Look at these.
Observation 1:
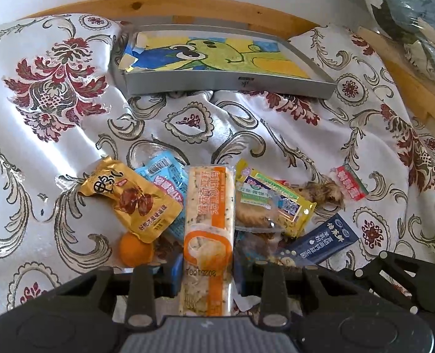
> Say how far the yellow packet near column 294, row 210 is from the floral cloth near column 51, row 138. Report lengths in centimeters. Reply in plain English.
About 29.8 cm, straight-line.
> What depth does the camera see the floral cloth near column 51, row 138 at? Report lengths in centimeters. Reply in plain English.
21.9 cm.
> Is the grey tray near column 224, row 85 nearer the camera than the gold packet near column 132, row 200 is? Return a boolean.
False
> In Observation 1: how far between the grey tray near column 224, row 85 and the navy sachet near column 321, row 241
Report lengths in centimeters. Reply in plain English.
~24.1 cm
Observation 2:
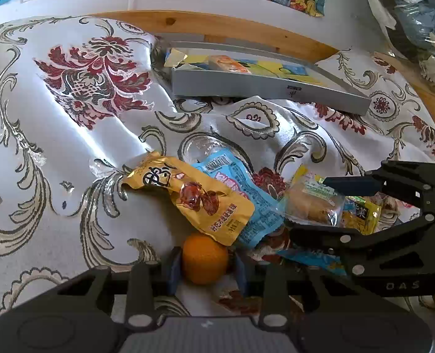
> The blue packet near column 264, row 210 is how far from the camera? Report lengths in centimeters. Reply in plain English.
Close to 19.2 cm.
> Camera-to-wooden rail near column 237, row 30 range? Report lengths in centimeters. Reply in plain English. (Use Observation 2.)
Roughly 46.3 cm from the viewpoint.
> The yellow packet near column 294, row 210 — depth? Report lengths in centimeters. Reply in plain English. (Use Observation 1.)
Maybe 24.7 cm.
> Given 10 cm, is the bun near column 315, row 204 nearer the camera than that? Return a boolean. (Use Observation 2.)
False
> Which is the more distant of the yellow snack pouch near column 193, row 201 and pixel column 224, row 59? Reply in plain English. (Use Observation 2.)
It would be pixel column 224, row 59.
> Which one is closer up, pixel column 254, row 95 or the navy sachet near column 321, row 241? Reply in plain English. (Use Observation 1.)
The navy sachet near column 321, row 241 is in front.
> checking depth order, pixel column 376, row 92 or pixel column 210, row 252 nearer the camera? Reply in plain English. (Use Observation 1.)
Pixel column 210, row 252.
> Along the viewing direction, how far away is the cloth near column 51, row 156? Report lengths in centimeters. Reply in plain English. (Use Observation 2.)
Roughly 15.3 cm.
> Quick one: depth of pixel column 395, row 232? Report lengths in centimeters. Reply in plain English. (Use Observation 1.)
24.4 cm from the camera.
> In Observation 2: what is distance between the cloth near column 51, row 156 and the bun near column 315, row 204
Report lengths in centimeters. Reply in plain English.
21.8 cm or so.
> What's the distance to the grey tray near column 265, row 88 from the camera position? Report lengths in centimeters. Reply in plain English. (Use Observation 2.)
I'd estimate 29.3 cm.
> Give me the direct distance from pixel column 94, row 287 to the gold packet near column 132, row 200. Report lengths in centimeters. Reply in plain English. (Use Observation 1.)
The distance is about 14.5 cm.
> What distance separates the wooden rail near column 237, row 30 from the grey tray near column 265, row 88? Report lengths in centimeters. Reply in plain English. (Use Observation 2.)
Somewhere around 28.6 cm.
